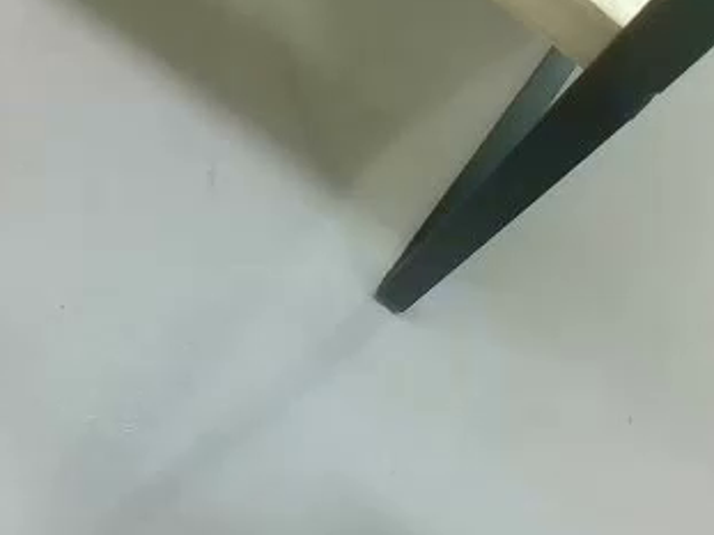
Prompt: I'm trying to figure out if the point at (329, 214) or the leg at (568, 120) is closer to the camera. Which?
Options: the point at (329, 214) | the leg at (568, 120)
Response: the leg at (568, 120)

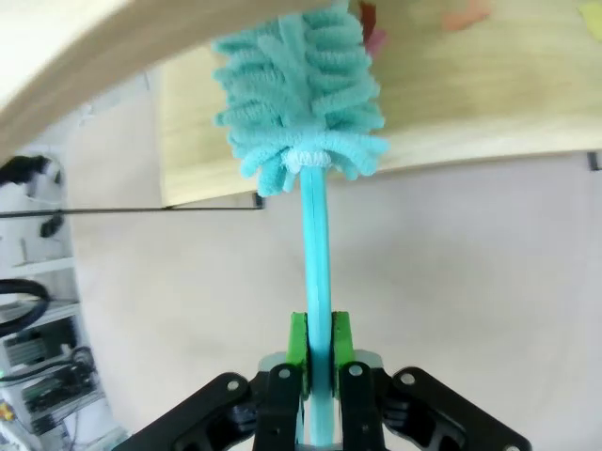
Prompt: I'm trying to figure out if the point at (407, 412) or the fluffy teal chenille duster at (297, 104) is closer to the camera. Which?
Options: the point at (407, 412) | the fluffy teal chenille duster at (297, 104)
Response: the point at (407, 412)

